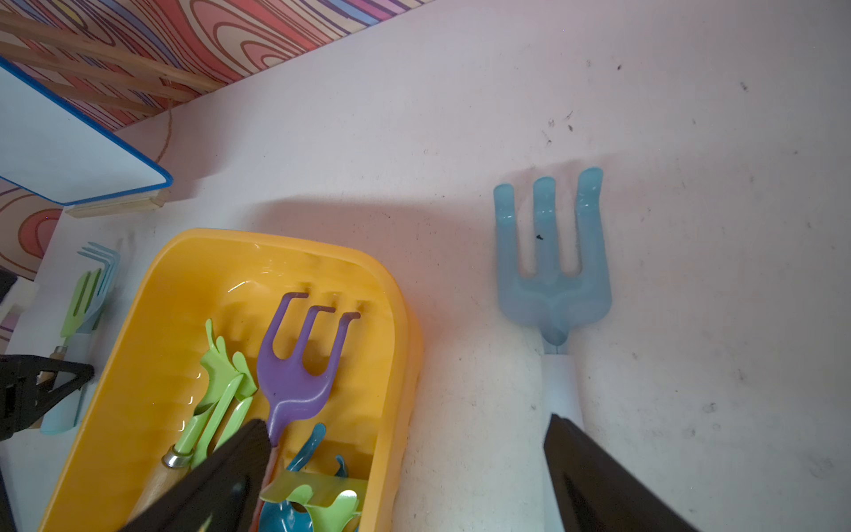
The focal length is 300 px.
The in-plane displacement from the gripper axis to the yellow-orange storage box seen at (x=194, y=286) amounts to 20.4 cm left and 5.2 cm down.
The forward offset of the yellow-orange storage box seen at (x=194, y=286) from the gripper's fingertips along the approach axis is 17.5 cm.
